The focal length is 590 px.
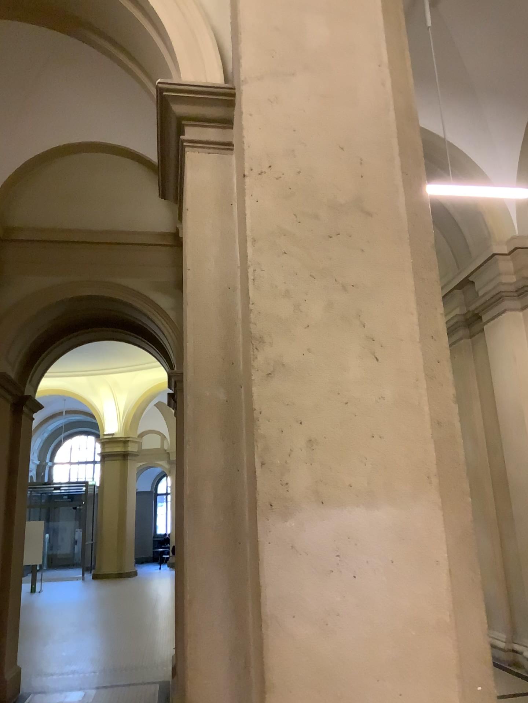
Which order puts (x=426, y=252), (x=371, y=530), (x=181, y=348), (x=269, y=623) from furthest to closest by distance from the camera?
(x=426, y=252)
(x=181, y=348)
(x=371, y=530)
(x=269, y=623)

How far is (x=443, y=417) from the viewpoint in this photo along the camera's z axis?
6.35ft

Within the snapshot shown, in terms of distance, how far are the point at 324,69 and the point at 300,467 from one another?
4.52 ft

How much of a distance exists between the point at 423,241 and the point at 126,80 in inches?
67.8

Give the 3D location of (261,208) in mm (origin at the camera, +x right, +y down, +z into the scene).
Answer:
(-5, -432, 1866)

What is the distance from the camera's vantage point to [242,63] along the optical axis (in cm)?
208

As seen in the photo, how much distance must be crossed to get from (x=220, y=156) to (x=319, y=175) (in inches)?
15.7

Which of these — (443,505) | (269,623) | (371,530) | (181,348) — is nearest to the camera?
(269,623)

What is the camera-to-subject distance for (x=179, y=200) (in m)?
2.03

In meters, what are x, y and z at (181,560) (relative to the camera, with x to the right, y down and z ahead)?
(-0.24, 0.63, 1.72)

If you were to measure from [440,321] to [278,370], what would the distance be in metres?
0.72

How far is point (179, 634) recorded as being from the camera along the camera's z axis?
5.59 feet

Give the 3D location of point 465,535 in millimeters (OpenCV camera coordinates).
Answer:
(598, 568, 1736)

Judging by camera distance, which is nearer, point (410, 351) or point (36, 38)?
point (410, 351)

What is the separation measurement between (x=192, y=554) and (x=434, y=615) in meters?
0.69

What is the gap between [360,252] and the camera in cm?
186

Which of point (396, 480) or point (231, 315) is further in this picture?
point (231, 315)

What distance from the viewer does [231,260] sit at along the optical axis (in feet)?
6.61

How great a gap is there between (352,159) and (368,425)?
2.94ft

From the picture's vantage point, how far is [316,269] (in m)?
1.83

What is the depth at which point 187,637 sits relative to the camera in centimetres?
169

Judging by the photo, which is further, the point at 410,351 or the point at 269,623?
the point at 410,351

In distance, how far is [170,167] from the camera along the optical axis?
2.05m
